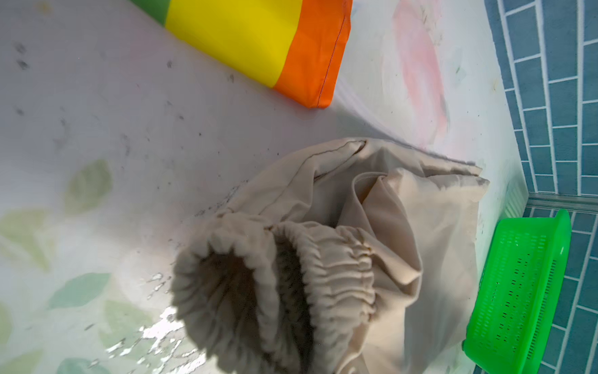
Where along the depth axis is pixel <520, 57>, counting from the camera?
about 42.2 cm
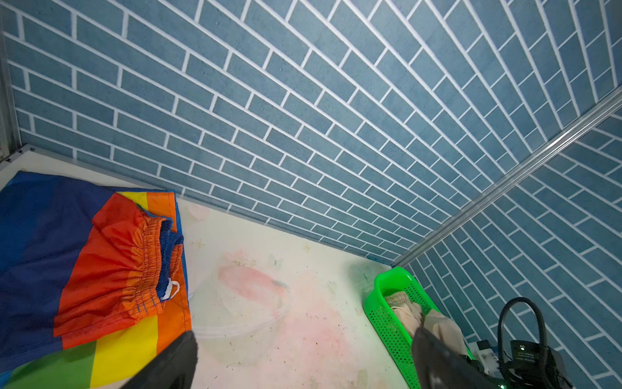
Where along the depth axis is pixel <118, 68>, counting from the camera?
about 36.8 cm
